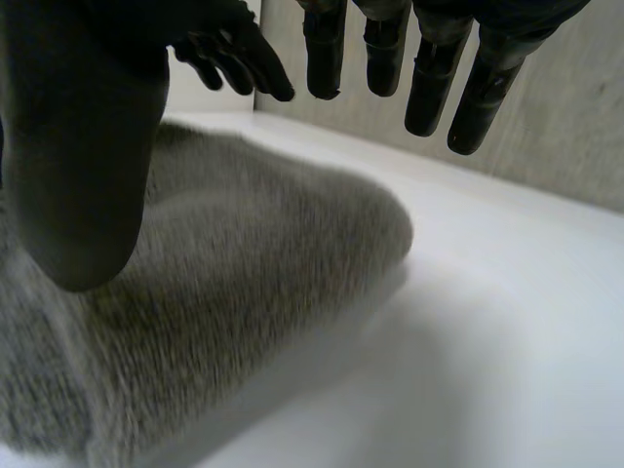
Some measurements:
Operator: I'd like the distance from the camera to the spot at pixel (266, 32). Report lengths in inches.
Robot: 34.1 inches
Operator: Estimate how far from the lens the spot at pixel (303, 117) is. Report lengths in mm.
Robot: 848 millimeters
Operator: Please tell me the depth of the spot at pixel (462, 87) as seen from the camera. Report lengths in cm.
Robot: 61.5 centimeters
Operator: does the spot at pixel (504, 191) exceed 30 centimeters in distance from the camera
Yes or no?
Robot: yes
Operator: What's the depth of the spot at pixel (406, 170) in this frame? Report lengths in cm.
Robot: 61.0 centimeters
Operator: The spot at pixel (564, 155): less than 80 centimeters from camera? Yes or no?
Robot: yes
